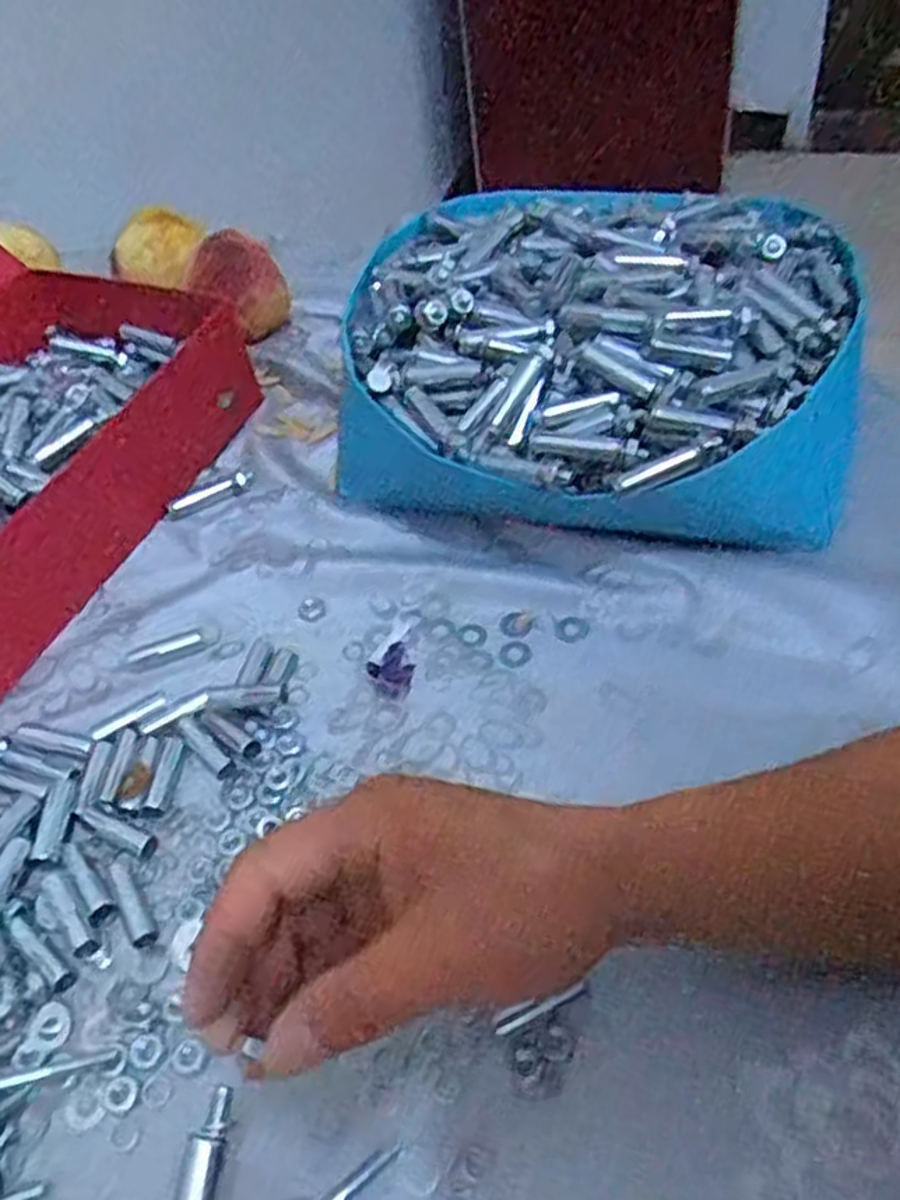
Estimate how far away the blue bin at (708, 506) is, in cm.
53.5
